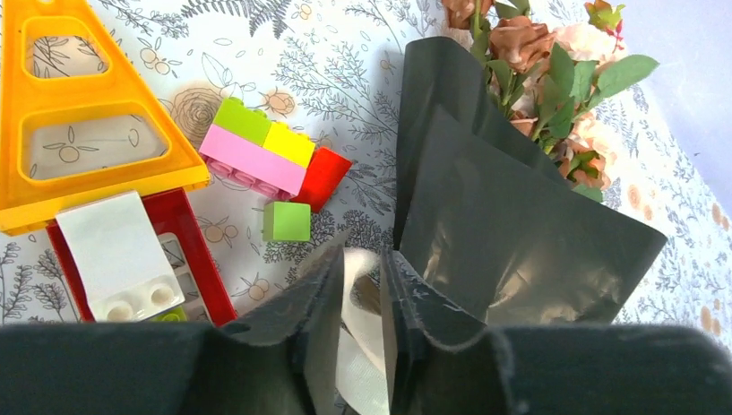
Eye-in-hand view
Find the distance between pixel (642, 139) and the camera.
570 mm

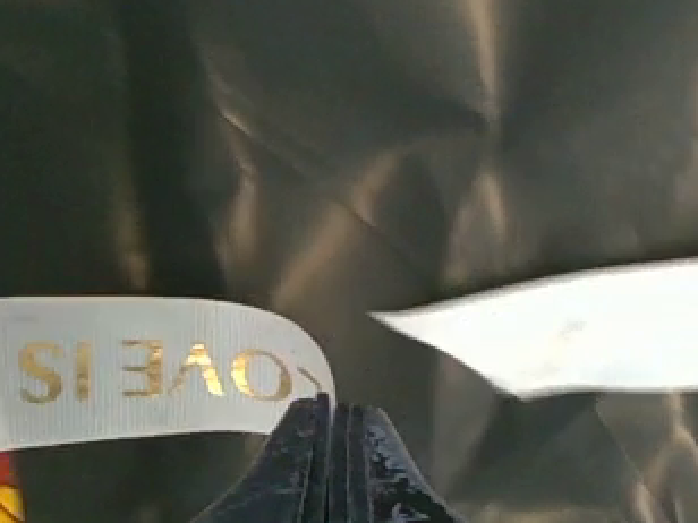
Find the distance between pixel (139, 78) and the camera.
169 mm

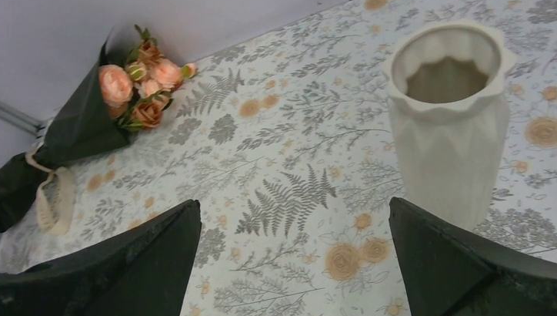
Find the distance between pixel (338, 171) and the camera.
457 mm

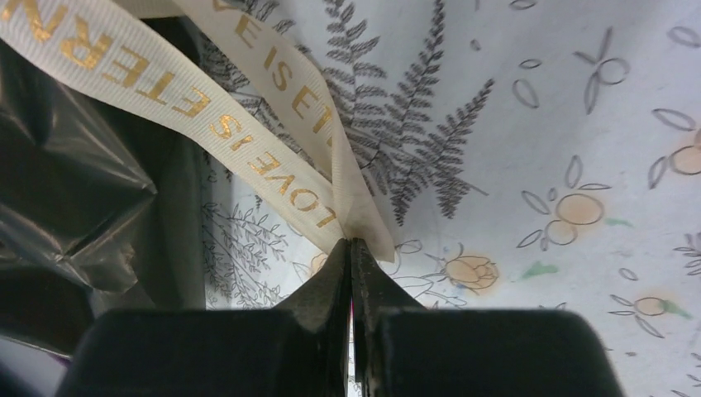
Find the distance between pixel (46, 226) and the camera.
111 mm

